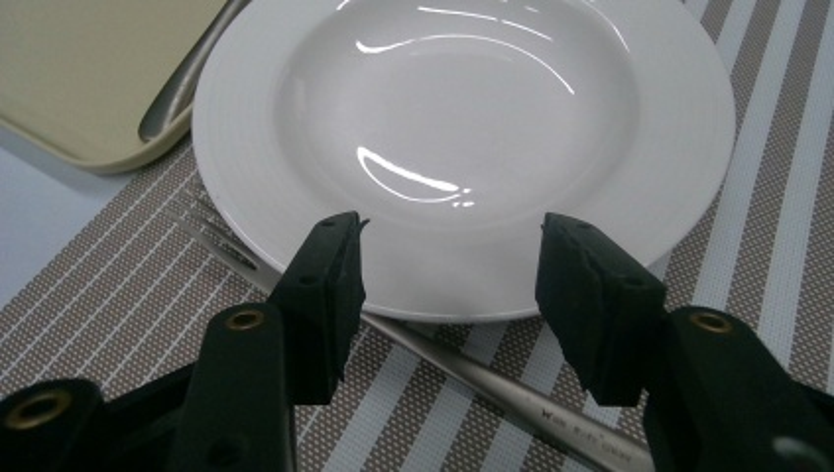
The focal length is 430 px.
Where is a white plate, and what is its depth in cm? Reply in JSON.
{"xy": [463, 126], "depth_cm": 19.9}
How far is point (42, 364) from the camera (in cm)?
16.4
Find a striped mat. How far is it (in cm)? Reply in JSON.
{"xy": [768, 244], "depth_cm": 17.0}
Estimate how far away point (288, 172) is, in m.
0.165
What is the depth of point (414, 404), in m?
0.150
